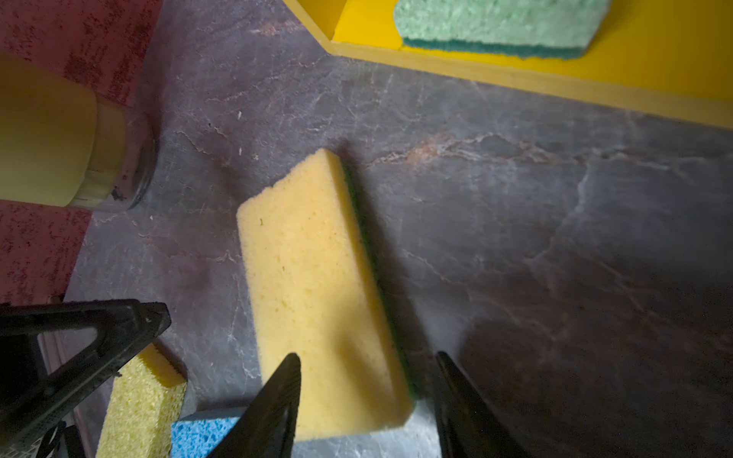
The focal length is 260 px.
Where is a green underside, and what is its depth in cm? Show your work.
Position in the image: (525, 51)
Opposite edges: (404, 43), (583, 55)
Apparent size = sqrt((583 - 404)^2 + (55 - 43)^2) = 179 px
True size ≈ 6.7 cm
Distance = focal length * true size / apparent size = 260 * 6.7 / 179 = 9.7 cm
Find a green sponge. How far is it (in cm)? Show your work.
Position in the image: (512, 27)
Opposite edges: (397, 29), (597, 29)
Apparent size = 597 - 397 = 200 px
True size ≈ 6.8 cm
Distance = focal length * true size / apparent size = 260 * 6.8 / 200 = 8.8 cm
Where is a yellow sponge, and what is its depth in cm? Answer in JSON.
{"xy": [314, 293], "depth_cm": 12.0}
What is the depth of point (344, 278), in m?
0.112
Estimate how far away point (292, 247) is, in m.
0.130
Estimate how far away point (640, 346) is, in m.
0.080
